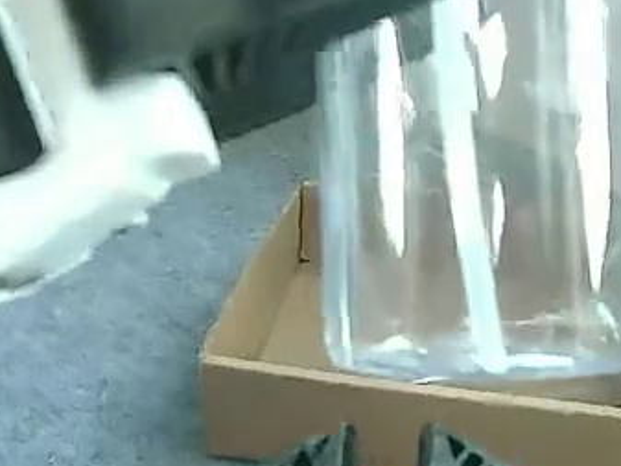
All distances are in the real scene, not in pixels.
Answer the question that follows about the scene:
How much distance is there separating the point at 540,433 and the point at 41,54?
0.22 metres

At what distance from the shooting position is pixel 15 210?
6.9cm

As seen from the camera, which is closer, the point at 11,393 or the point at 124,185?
the point at 124,185

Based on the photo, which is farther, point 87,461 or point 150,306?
point 150,306

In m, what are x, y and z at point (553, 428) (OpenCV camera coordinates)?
(0.077, 0.062, 0.254)

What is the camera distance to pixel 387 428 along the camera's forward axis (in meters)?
0.27

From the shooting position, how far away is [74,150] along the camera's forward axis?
0.231 feet

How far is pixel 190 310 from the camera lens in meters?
0.37

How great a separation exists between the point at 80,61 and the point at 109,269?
34.3 centimetres

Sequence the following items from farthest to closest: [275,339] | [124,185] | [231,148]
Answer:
[231,148], [275,339], [124,185]

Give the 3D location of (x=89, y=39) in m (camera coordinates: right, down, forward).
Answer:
(-0.017, -0.015, 0.068)

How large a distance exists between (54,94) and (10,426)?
0.859 feet

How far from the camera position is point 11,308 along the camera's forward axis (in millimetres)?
371

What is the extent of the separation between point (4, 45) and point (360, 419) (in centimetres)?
21.6

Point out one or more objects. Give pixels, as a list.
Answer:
- held bottle (481,159)

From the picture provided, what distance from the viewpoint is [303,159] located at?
0.53 meters

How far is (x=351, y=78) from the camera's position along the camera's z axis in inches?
4.92

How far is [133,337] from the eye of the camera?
13.96 inches
